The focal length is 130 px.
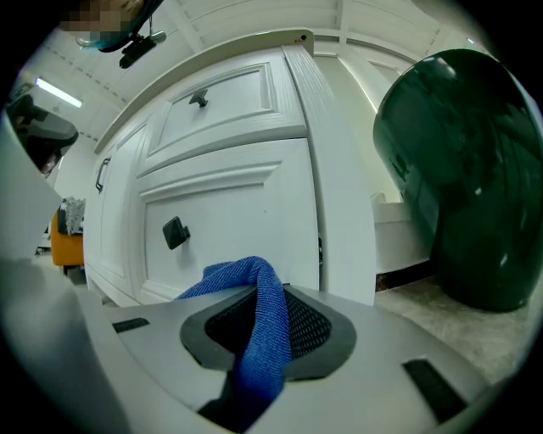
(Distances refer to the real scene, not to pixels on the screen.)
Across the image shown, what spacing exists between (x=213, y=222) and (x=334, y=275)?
13.5 centimetres

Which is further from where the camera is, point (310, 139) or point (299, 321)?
point (310, 139)

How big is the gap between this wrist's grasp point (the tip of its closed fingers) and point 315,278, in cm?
4.8

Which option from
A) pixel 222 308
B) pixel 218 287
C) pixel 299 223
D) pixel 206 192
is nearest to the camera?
pixel 222 308

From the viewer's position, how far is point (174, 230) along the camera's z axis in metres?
0.122

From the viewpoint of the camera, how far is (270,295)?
3.70 inches

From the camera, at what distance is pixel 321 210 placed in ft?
0.376

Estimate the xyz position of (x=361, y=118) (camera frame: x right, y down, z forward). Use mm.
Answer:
(720, -838, 726)

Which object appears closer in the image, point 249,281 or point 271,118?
point 249,281

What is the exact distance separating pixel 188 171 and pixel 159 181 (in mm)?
60

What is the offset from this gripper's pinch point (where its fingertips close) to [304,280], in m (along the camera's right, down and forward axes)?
(0.038, 0.001, 0.005)

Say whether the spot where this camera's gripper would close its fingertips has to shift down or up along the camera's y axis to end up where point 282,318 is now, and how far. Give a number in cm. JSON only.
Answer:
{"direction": "down", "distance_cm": 2.1}

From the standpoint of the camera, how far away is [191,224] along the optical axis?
14.0cm

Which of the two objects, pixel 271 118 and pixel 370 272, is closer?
pixel 370 272

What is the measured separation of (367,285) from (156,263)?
266mm

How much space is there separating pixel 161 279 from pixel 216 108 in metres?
0.272

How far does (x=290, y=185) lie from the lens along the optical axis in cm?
12.0

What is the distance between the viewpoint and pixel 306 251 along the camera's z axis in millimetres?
113

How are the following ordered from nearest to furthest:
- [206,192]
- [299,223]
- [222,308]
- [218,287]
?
[222,308], [218,287], [299,223], [206,192]

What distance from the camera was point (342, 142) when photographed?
0.371 ft

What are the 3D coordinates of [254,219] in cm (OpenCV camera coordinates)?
(-1.7, -0.3, 12.7)

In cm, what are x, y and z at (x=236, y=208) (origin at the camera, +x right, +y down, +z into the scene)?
(-3.6, -1.5, 13.1)

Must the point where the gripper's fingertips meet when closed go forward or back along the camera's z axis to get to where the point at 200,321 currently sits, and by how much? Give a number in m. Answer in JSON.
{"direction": "back", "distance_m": 0.059}

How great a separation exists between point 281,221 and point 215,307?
0.086m

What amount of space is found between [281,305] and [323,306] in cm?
3.8

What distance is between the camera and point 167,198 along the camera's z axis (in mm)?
148

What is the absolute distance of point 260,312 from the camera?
87mm
